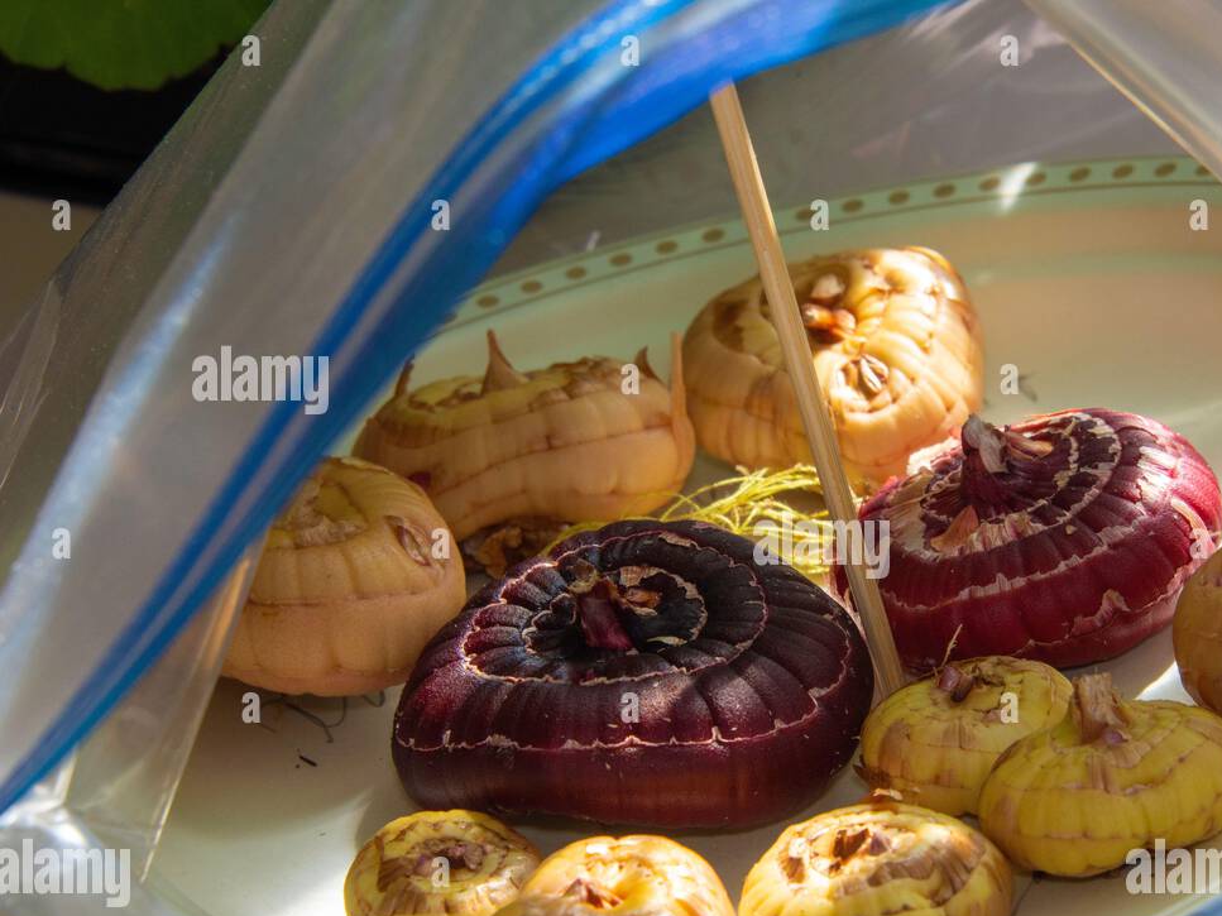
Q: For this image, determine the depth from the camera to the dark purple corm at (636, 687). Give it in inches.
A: Somewhere near 15.2 inches.
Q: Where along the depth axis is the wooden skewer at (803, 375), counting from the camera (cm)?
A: Close to 39.5 centimeters.
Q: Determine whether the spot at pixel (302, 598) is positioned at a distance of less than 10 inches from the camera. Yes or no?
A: no
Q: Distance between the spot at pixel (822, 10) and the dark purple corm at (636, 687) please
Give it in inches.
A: My estimate is 3.6 inches.
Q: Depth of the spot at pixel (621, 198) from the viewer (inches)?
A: Around 23.0 inches.
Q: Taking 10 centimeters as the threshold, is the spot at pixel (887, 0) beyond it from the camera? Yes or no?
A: yes
